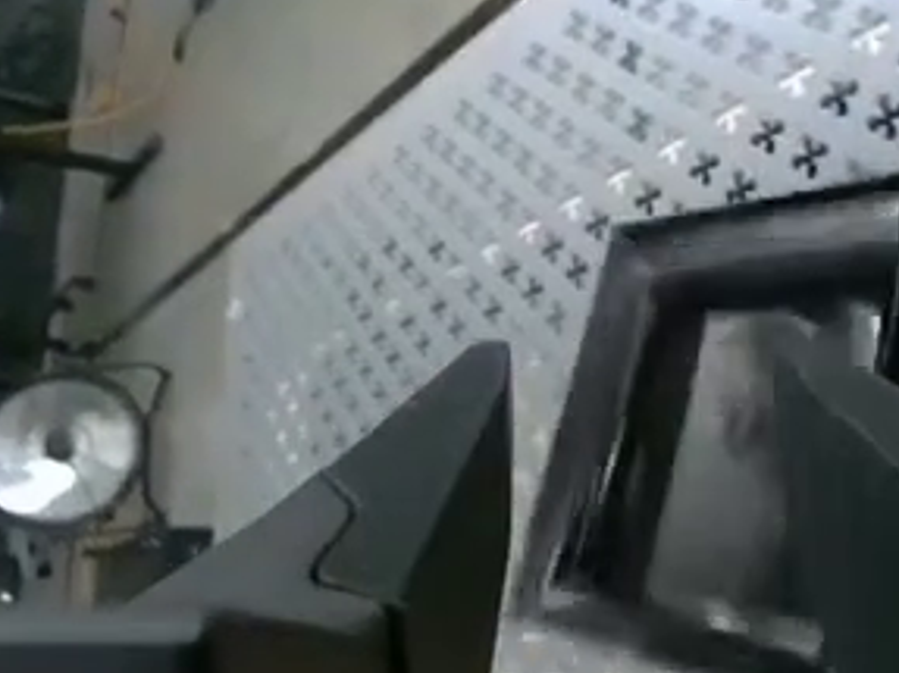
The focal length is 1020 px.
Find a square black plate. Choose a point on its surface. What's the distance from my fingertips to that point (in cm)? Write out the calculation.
Where the fingertips would meet: pixel (667, 393), depth ≈ 10.9 cm
Square black plate: pixel (659, 561), depth ≈ 16.1 cm
Forward = object depth − fingertip depth = 16.1 − 10.9 = 5.2 cm
Right of the fingertips ≈ 0.4 cm
Down from the fingertips ≈ 3.6 cm
Distance = √(forward² + right² + down²) = √(5.2² + 0.4² + 3.6²) = 6.3 cm
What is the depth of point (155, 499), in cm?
343.7
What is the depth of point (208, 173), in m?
3.592
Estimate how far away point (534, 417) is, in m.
0.221
